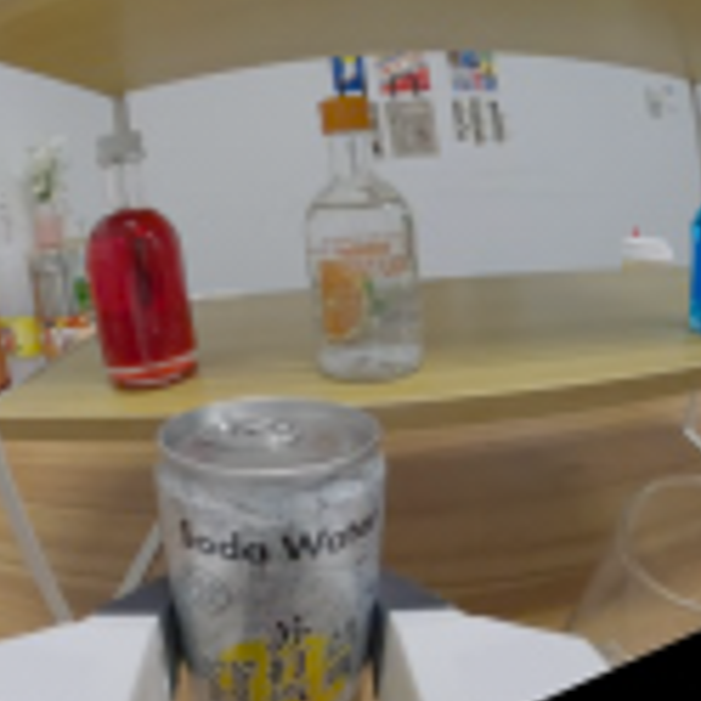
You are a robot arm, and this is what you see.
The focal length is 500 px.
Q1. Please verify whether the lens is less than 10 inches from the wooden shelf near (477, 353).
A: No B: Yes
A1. B: Yes

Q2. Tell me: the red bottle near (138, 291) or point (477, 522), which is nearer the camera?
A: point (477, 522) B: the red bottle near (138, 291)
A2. B: the red bottle near (138, 291)

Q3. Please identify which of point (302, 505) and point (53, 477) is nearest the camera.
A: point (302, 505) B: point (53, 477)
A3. A: point (302, 505)

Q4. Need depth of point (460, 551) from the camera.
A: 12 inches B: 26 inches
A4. A: 12 inches

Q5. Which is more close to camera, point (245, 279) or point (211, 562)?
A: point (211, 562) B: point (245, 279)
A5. A: point (211, 562)

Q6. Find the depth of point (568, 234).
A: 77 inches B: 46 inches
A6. A: 77 inches

